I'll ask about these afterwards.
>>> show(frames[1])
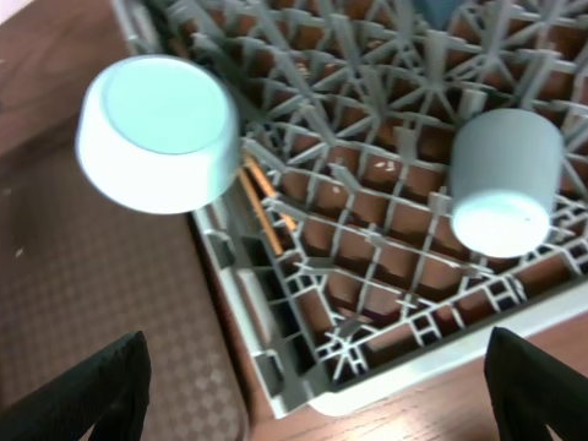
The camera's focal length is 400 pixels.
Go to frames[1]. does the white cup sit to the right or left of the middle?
Left

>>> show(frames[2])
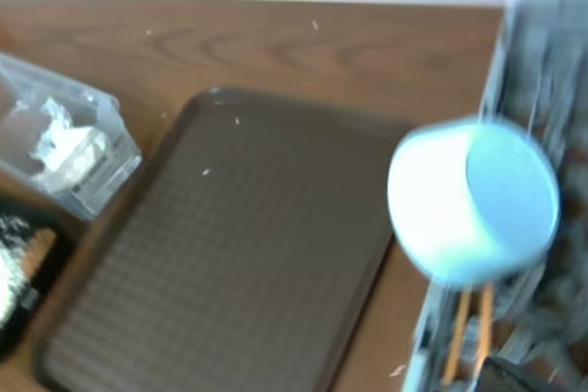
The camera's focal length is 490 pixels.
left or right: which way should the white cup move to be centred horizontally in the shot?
Left

